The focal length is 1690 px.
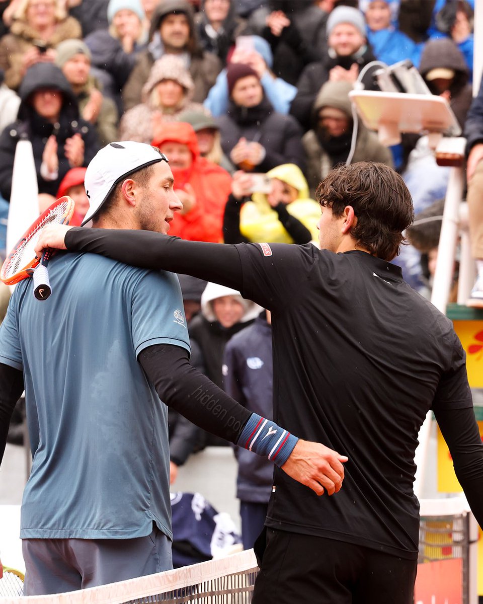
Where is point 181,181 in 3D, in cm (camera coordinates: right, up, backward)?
(-47, 95, -1323)

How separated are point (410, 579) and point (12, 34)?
1284cm

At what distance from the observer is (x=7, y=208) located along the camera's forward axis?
14.3 meters

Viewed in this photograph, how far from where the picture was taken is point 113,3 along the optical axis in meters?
16.6

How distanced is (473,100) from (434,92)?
16.5 feet

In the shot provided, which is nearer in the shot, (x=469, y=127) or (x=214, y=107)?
(x=469, y=127)

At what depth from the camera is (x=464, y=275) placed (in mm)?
9711

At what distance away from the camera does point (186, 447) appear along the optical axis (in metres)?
12.2

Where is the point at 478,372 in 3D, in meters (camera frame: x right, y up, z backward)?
(1.15, -0.34, -8.17)

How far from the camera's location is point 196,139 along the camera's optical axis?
13.7 metres

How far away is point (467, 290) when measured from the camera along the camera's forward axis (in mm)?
9766

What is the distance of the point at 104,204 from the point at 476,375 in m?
3.66

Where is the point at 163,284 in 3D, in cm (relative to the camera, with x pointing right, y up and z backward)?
(-21, 5, -454)

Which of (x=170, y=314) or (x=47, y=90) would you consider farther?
(x=47, y=90)

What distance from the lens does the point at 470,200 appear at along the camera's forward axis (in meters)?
8.51

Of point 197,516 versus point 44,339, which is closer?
point 44,339

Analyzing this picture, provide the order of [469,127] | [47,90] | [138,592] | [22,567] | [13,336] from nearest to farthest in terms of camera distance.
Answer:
[138,592] → [13,336] → [22,567] → [469,127] → [47,90]

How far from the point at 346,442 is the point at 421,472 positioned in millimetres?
4384

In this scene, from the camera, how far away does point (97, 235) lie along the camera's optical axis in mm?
4609

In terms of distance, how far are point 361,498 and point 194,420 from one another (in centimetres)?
47

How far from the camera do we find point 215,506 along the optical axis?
12.7m

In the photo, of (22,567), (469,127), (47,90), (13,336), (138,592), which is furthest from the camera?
(47,90)

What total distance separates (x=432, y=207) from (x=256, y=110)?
6.81 ft
